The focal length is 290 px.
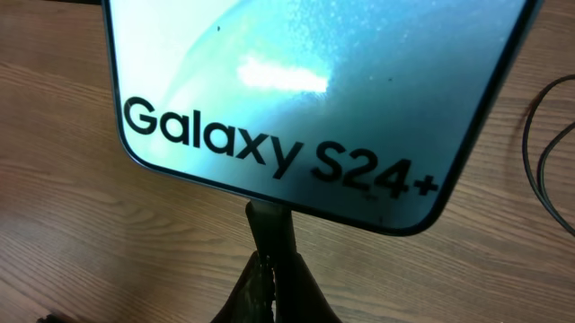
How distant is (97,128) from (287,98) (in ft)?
1.720

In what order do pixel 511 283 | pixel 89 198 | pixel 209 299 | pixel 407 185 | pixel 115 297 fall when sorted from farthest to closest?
pixel 89 198 > pixel 115 297 > pixel 209 299 > pixel 511 283 > pixel 407 185

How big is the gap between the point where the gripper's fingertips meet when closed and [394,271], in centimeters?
30.4

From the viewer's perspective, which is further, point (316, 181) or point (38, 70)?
point (38, 70)

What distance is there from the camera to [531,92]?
1.106ft

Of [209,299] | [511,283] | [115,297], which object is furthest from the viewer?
[115,297]

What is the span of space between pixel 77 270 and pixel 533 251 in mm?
619

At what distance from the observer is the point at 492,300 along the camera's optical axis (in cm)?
32.3

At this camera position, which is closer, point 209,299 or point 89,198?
point 209,299

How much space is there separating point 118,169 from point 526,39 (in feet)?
1.917

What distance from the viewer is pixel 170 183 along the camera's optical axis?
0.433 meters

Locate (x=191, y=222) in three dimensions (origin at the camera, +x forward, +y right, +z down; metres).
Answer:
(0.418, -0.133, 0.089)

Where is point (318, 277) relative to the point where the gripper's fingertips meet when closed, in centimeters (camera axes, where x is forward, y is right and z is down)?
(27.4, 4.3, 11.4)

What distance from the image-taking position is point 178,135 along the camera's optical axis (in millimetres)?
61

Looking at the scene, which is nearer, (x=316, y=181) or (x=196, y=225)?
(x=316, y=181)

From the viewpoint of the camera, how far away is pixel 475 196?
338 millimetres

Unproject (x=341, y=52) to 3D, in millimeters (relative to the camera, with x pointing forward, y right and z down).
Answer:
(48, 9, -18)

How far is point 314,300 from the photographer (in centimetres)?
6.2

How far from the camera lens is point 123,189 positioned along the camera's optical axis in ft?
1.477

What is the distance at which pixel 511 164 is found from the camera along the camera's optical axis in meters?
0.333

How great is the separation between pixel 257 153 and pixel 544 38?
444 mm

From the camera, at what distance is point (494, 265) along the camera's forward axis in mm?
326

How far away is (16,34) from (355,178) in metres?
0.749

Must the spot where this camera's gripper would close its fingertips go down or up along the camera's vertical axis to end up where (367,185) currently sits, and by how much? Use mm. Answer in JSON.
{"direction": "up", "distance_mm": 30}

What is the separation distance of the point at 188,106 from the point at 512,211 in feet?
1.292

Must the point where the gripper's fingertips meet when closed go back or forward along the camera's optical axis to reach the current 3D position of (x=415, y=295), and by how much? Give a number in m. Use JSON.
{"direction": "forward", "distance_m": 0.246}

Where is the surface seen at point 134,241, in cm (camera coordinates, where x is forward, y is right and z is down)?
(43.6, -22.6, 12.3)
